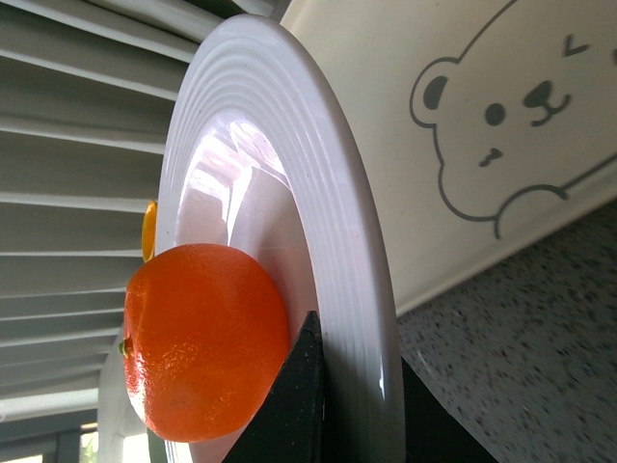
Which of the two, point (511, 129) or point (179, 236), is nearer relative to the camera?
point (511, 129)

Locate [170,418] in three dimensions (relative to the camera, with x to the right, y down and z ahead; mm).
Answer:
(-47, 62, 129)

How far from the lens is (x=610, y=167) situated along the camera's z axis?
12.8 cm

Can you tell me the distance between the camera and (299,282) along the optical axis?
143 millimetres

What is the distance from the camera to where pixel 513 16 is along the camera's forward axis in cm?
16.3

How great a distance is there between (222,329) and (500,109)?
0.146 metres

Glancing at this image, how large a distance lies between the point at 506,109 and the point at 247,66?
11.4 centimetres

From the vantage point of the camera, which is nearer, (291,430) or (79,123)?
(291,430)

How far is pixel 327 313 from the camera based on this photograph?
79mm

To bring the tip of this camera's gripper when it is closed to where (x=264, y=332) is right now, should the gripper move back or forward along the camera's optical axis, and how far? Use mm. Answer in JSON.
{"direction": "forward", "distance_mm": 36}

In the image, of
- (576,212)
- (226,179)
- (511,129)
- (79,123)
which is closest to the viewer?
(576,212)

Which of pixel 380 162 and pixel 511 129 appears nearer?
pixel 511 129

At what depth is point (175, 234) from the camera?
0.713ft

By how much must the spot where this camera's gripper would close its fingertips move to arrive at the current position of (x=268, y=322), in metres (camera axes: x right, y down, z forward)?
(-0.022, 0.009, 0.039)

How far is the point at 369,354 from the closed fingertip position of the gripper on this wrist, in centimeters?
3.5

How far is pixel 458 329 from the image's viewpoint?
0.175 m

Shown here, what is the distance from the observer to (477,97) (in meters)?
0.175

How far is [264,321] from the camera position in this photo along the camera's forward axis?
138 mm

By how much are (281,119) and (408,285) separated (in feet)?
0.439

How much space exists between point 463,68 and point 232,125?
0.116 metres

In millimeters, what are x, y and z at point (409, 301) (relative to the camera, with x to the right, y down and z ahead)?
(52, 34, 199)

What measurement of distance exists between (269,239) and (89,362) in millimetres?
1207

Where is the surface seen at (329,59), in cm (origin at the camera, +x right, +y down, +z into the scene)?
(1.5, -13.0, 28.3)

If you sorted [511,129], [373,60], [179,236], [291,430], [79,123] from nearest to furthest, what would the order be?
[291,430]
[511,129]
[179,236]
[373,60]
[79,123]

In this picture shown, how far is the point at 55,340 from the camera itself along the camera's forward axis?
926 mm

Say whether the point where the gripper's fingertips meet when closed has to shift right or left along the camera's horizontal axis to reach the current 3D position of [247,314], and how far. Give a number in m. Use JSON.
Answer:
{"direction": "left", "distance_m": 0.029}

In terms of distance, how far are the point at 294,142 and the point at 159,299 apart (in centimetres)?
7.8
